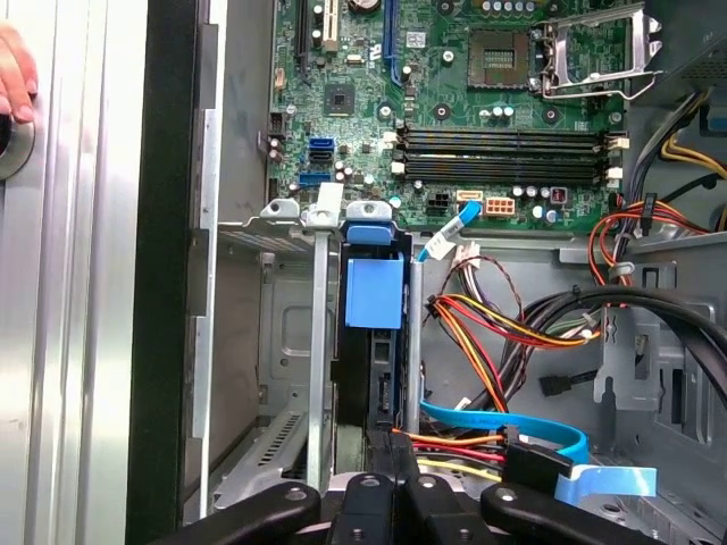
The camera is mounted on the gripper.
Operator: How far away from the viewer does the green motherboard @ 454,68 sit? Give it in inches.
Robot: That's 12.4 inches.
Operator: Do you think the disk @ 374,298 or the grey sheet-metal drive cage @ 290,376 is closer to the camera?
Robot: The disk is nearer.
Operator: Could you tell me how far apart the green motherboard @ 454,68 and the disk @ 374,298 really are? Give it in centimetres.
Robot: It comes to 22.0 centimetres.
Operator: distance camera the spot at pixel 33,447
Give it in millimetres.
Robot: About 342 millimetres.
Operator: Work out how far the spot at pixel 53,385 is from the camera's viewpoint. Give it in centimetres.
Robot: Close to 34.3 centimetres.
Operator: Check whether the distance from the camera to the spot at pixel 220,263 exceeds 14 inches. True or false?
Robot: false
